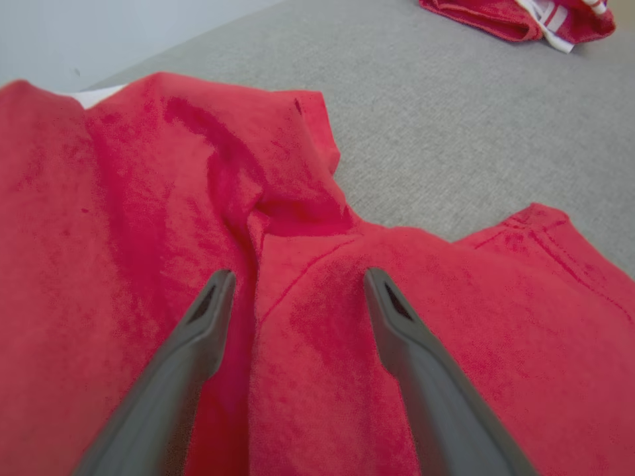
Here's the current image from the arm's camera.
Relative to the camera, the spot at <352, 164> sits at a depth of 189 mm.
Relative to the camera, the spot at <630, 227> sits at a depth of 178 mm.
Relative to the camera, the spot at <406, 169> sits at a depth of 189 mm.
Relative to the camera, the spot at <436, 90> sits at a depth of 246 mm.
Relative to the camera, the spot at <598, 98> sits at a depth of 256 mm.
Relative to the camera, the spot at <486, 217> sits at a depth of 171 mm.
